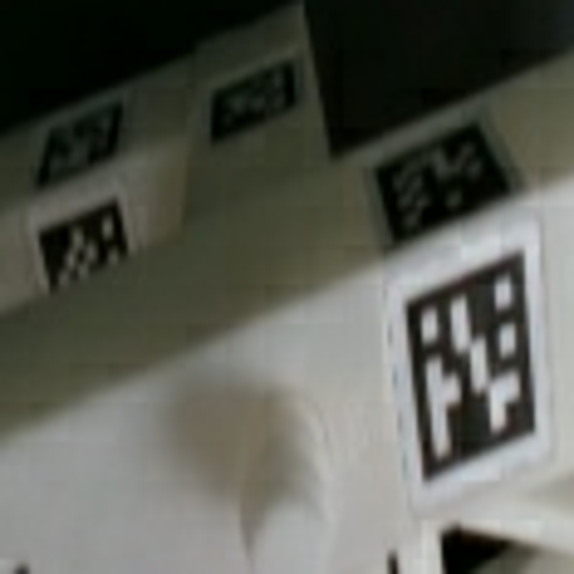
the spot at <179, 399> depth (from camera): 5.0 in
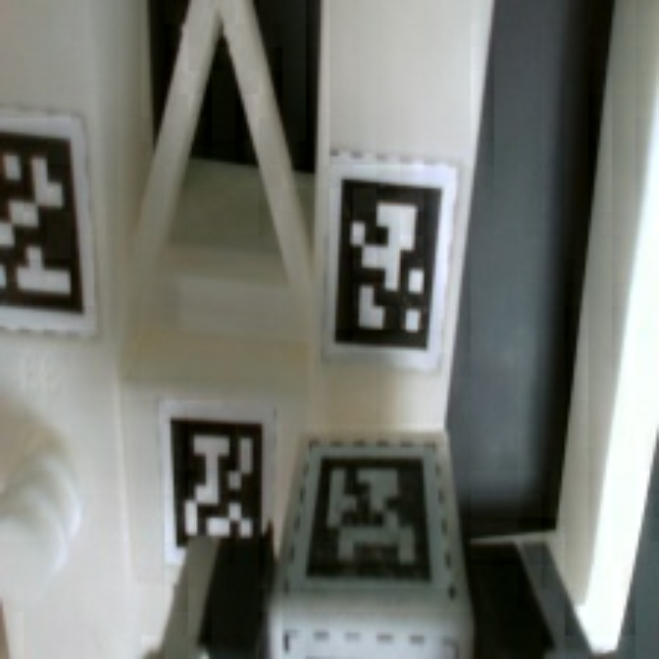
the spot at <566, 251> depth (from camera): 8.0 in
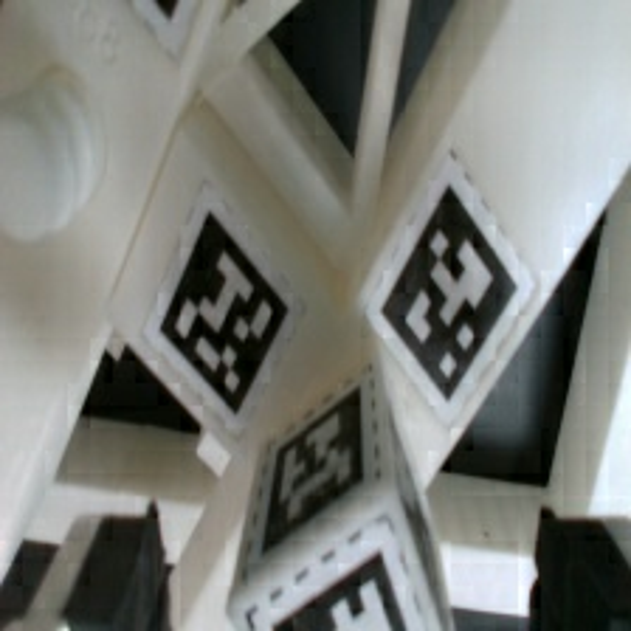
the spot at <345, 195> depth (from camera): 3.9 in
